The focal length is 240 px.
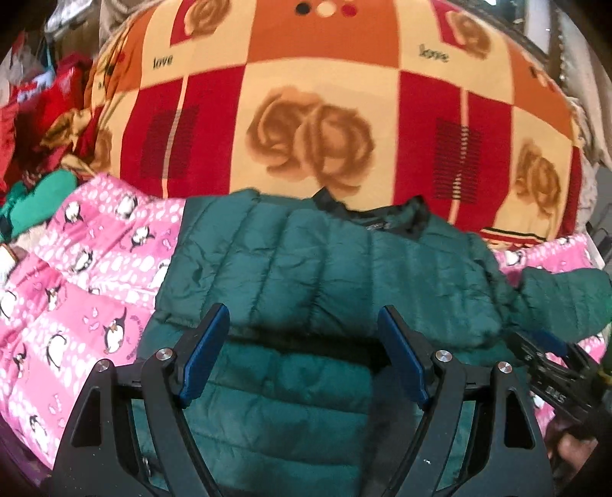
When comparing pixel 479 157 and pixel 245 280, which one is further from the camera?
pixel 479 157

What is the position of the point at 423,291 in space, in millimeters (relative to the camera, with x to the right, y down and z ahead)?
(129, 43, 229)

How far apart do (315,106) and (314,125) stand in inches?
1.29

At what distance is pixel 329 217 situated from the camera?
287 mm

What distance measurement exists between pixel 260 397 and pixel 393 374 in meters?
0.114

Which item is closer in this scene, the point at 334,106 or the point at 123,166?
the point at 334,106

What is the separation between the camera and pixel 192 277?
0.674 ft

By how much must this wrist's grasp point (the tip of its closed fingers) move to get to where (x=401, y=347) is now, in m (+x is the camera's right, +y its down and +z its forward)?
(0.039, 0.004, -0.047)

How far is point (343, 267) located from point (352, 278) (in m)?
0.015

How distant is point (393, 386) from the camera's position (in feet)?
0.554

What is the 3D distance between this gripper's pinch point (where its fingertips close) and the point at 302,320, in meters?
0.067

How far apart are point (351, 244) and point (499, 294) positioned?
0.238 meters

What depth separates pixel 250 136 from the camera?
0.342m

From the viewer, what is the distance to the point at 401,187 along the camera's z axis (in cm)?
34.5

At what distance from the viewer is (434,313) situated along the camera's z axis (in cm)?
21.8

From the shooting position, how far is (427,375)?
63 mm

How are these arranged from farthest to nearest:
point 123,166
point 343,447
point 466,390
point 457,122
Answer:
point 123,166
point 457,122
point 343,447
point 466,390

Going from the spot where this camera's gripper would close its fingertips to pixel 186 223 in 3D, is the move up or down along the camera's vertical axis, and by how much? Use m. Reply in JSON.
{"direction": "up", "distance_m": 0.067}

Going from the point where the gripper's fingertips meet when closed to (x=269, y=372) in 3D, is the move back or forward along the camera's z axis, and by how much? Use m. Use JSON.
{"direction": "forward", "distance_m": 0.042}

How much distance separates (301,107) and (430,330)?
35.1cm

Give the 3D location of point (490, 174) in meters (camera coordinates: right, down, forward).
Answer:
(0.349, -0.143, 0.320)

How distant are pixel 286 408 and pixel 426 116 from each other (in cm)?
43.2

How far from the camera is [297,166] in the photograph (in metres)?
0.349

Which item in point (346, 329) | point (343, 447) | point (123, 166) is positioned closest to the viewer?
point (343, 447)

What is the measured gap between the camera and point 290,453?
0.414 feet

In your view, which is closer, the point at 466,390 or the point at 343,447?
the point at 466,390

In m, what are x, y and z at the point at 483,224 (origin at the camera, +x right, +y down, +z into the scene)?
(0.337, -0.049, 0.346)
